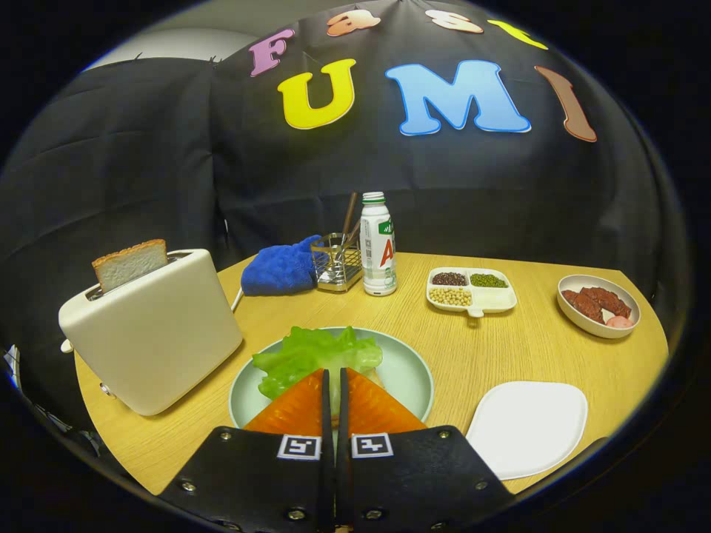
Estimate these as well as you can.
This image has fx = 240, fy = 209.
**Question:** camera to the cream toaster at <159, 333> distance pls
Tell me briefly.
**Answer:** The cream toaster at <159, 333> sits about 0.185m away.

**Question:** Need to know how much deeper the spot at pixel <437, 322> is than the lettuce at <315, 355>. Tell me briefly.
**Answer:** Looks like 0.167m.

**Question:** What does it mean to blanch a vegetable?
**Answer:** Boil it briefly, then chill it in ice water.

**Question:** What's farther from the viewpoint: the pale green plate at <408, 377> or the spot at pixel <284, 232>? Tell me briefly.
**Answer:** Farther: the spot at pixel <284, 232>

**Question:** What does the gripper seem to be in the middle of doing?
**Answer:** It seems to be putting together a sandwich, with lettuce on the plate in front of it.

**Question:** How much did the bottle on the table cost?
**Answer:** I can't tell the bottle's price from the photo.

**Question:** what is distance between the lettuce at <315, 355> and the cream toaster at <159, 333>
Tell me briefly.
**Answer:** My estimate is 0.179m.

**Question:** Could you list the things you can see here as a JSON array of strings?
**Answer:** ["toaster", "slice of bread", "blue cloth", "wire basket", "bottle", "divided dish of beans", "bowl of reddish-brown food", "white plate", "pale green plate", "lettuce", "gripper", "table", "black curtain", "colourful letters"]

